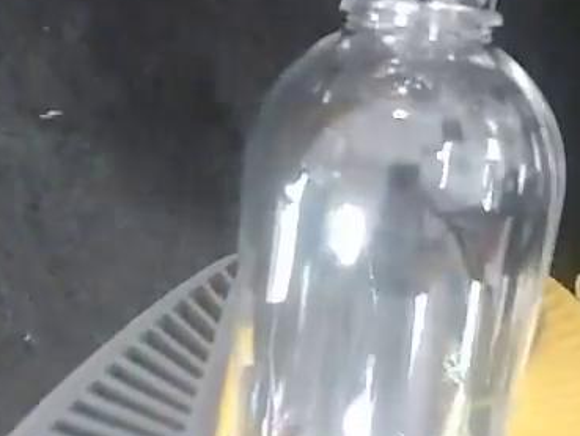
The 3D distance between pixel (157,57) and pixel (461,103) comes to 5.8 cm.
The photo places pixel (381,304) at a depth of 9.7 cm.
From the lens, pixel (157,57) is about 12.7 cm away.
